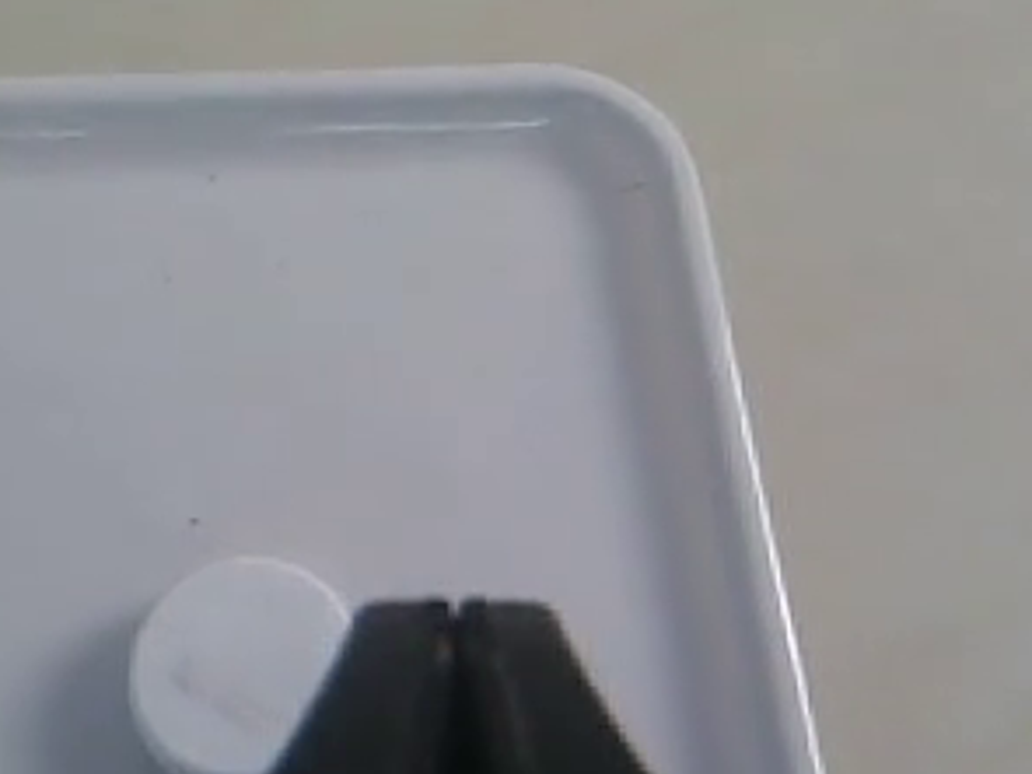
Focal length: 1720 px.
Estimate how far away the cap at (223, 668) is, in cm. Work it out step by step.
Real size ~ 4.2 cm
Edges: (159, 766), (293, 565)
Size in the image = sqrt((293 - 159)**2 + (766 - 565)**2) = 242 px
Depth = focal length * real size / size in the image = 1720 * 4.2 / 242 = 29.9 cm
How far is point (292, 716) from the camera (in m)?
0.304
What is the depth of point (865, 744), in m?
0.302
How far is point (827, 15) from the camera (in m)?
0.393
